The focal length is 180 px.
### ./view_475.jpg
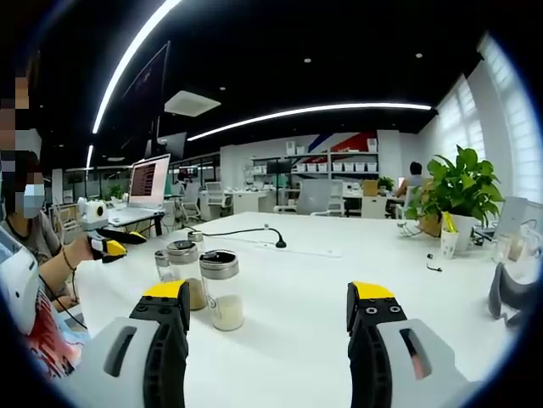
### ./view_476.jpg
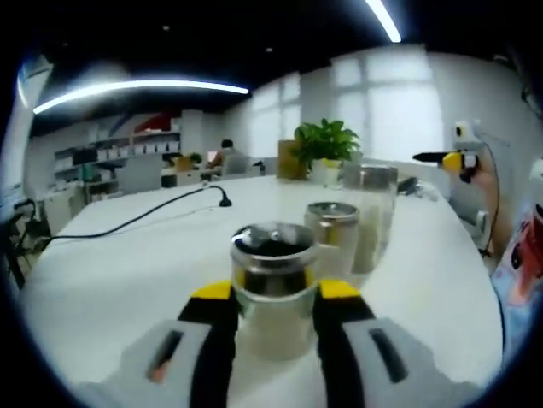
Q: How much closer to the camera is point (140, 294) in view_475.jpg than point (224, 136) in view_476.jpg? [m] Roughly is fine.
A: 5.1
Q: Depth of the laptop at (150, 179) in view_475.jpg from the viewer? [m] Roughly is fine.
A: 0.7
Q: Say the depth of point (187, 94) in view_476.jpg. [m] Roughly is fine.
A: 3.9
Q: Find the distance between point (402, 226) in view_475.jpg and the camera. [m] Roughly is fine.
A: 0.6
